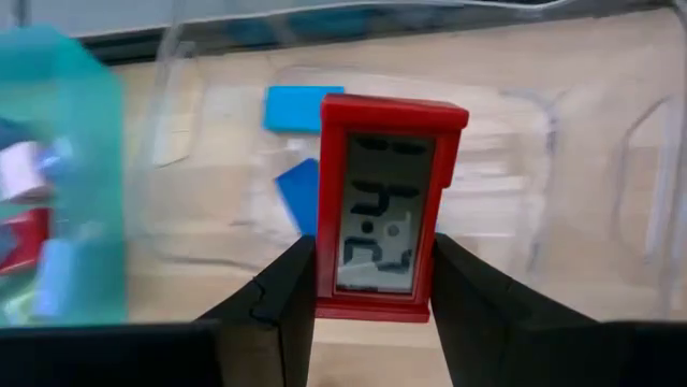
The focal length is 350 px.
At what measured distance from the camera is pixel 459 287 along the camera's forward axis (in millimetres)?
78

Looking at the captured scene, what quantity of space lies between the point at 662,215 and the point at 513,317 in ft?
0.807

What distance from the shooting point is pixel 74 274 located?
0.847 feet

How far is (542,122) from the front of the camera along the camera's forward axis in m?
0.247

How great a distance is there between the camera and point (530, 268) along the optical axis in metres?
0.238

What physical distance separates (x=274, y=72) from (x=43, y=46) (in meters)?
0.182

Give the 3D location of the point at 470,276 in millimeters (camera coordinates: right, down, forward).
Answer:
(28, 19, 76)

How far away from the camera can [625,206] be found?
0.759 feet

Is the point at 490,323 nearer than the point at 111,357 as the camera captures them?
No

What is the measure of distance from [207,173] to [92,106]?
10.6cm

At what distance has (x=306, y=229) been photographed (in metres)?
0.250

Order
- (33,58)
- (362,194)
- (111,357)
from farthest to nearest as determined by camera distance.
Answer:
(33,58) > (362,194) > (111,357)

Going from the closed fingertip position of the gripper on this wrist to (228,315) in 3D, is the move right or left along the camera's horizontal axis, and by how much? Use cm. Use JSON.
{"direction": "left", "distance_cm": 3.0}

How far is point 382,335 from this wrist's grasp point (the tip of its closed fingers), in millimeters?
167

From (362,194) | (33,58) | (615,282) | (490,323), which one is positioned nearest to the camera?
(490,323)

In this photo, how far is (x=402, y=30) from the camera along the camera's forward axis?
0.274m

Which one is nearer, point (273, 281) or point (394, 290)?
point (273, 281)

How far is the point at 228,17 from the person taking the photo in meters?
0.299

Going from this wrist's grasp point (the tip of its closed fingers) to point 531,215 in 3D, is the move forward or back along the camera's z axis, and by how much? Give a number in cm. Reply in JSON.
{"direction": "forward", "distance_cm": 13.2}

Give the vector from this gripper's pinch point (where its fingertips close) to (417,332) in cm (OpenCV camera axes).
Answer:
(4.3, 8.2, 13.8)

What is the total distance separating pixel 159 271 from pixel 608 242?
33.8 cm

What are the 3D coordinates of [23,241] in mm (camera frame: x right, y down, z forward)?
(-266, 42, 289)

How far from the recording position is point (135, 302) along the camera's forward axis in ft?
0.959

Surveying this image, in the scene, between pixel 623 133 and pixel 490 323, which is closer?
pixel 490 323

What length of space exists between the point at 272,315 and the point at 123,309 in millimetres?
299

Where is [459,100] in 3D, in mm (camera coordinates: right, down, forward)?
(88, -67, 260)

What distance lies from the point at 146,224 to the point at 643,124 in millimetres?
386
